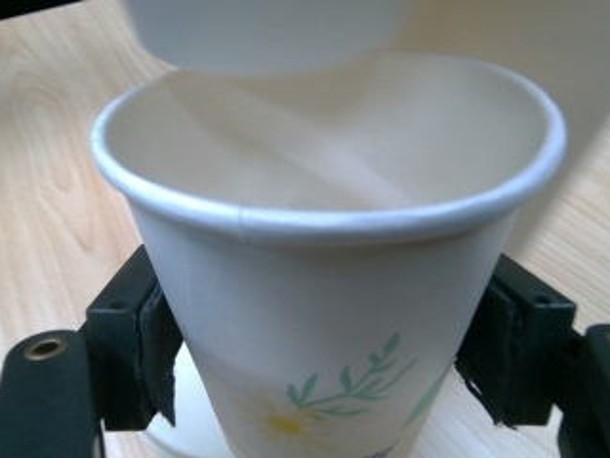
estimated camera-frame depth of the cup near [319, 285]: 5 cm
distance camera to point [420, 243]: 5 cm
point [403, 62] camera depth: 9 cm
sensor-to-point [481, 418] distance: 14 cm
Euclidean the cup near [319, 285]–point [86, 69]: 33 cm
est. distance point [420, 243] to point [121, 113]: 5 cm
